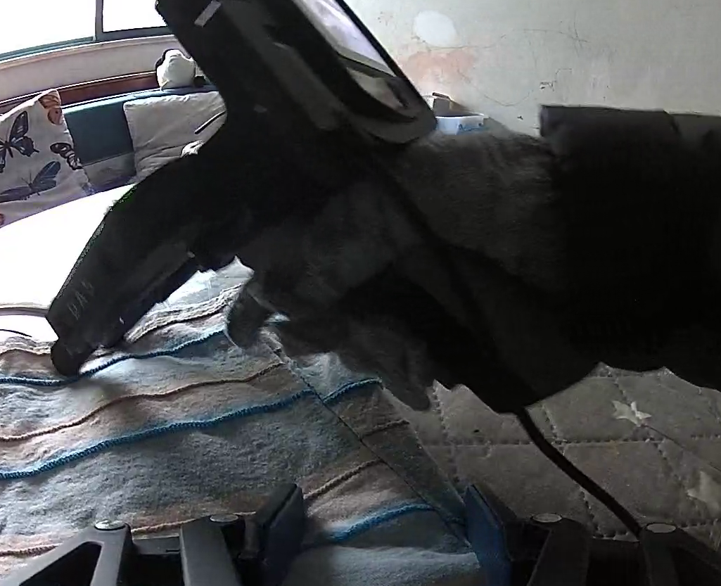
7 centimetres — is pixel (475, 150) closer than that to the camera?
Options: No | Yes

No

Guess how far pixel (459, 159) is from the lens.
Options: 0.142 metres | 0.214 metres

0.142 metres

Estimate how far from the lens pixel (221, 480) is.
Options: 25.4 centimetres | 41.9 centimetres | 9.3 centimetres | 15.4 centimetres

15.4 centimetres

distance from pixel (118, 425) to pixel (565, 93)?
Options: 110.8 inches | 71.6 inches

71.6 inches

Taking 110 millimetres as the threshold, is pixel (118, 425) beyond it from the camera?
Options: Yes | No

Yes

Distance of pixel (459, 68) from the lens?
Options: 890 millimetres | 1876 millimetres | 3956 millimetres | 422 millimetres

1876 millimetres

